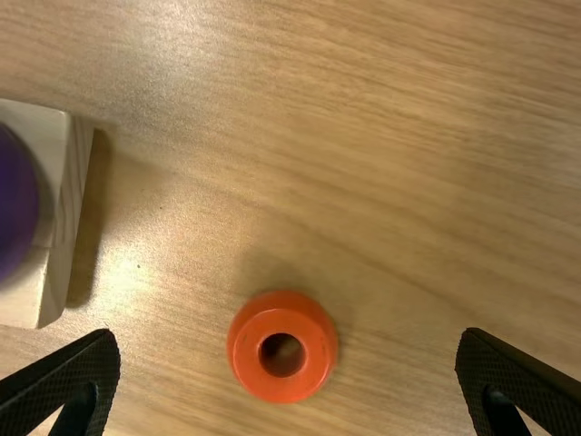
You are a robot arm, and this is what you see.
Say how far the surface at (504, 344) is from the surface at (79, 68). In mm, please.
175 millimetres

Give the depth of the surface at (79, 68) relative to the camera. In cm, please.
14.4 centimetres

